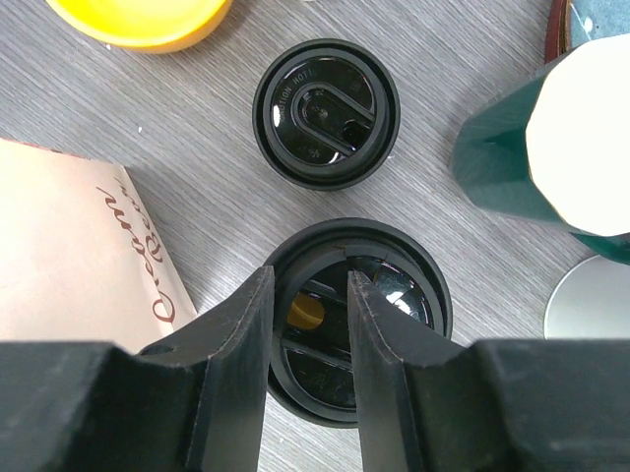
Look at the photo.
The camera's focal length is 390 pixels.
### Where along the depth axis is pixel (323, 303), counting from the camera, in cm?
16 cm

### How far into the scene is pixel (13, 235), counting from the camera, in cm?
13 cm

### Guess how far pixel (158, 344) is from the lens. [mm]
78 mm

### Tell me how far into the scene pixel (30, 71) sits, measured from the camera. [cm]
25 cm

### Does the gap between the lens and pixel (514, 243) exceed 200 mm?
yep

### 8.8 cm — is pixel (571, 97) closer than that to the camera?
nope

